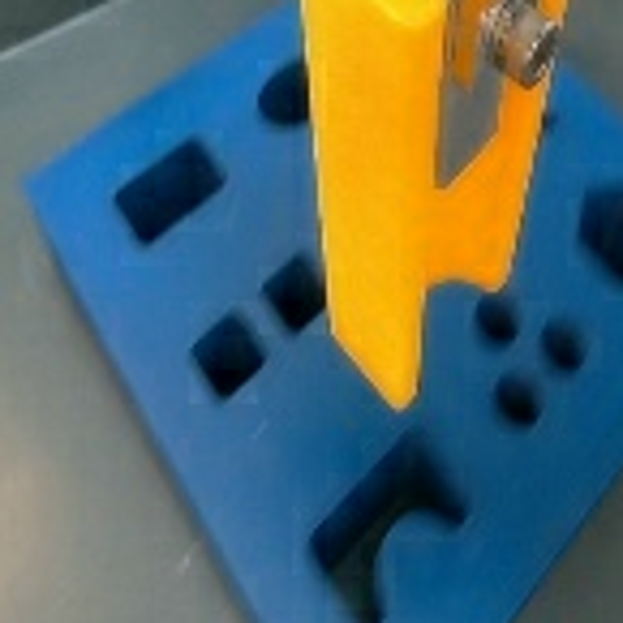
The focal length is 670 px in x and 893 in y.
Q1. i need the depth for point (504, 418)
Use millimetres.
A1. Its depth is about 265 millimetres.

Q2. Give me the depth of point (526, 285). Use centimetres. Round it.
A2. Roughly 27 centimetres from the viewpoint.

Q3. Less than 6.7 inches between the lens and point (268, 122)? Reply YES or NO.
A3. NO

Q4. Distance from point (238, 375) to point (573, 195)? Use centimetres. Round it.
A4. I get 16 centimetres.

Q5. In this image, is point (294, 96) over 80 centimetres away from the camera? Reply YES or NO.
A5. NO

